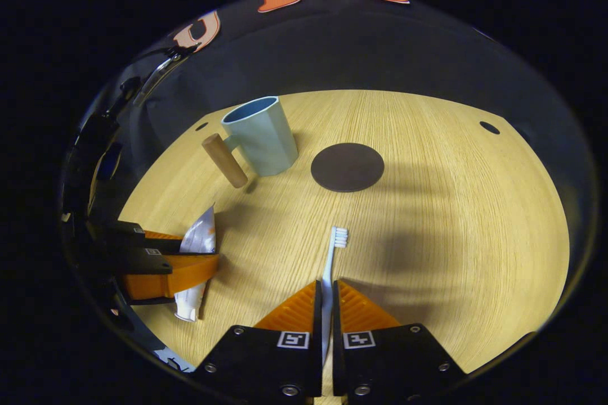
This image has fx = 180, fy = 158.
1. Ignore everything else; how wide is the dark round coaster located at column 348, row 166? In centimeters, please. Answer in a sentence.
The real-world width of the dark round coaster located at column 348, row 166 is close to 9.3 cm.
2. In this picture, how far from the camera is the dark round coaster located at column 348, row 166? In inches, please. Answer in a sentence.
The dark round coaster located at column 348, row 166 appears at a camera distance of 8.7 in.
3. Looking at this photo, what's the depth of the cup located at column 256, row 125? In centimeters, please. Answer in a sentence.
Relative to the camera, the cup located at column 256, row 125 sits at a depth of 17.1 cm.
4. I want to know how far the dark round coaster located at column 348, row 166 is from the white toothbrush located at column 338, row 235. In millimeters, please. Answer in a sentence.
The vector from the dark round coaster located at column 348, row 166 to the white toothbrush located at column 338, row 235 has a length of 102 mm.
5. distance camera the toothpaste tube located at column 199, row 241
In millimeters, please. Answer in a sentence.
Measured from the camera, the toothpaste tube located at column 199, row 241 is 174 mm away.
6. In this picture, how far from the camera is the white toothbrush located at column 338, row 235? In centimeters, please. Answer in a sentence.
From where the picture was taken, the white toothbrush located at column 338, row 235 is about 17.1 cm away.
